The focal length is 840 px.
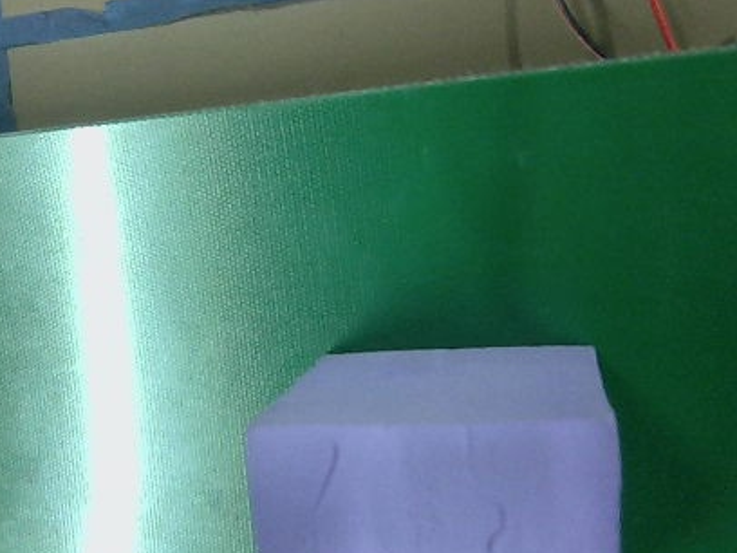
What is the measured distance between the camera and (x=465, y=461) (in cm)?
13.3

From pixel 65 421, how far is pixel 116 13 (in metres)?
0.133

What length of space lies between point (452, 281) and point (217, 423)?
0.214 feet

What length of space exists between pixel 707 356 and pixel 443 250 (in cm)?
5.9

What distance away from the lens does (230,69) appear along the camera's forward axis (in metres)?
0.258

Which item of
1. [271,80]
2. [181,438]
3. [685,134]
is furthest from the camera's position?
[271,80]

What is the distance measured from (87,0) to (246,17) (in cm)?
5.4

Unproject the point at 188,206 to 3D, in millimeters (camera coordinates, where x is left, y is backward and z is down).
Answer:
(42, -193, -16)

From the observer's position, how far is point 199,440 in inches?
7.81

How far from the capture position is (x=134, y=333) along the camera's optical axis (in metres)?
0.199

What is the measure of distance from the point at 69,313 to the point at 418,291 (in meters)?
0.085

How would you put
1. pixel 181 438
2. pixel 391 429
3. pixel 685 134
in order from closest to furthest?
pixel 391 429 < pixel 685 134 < pixel 181 438

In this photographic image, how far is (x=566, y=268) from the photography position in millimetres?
179

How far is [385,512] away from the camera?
136 mm

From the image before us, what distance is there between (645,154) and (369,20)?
10.7cm

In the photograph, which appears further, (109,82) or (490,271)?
(109,82)

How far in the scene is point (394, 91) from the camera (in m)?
0.181

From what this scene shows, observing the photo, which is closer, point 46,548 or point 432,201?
point 432,201

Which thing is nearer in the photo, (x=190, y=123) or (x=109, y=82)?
(x=190, y=123)

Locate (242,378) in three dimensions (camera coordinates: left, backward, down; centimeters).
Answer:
(2.9, -19.5, 2.4)

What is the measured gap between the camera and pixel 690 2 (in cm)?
23.2

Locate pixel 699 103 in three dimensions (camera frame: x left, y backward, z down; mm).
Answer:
(-66, -170, -34)

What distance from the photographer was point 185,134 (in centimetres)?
19.1
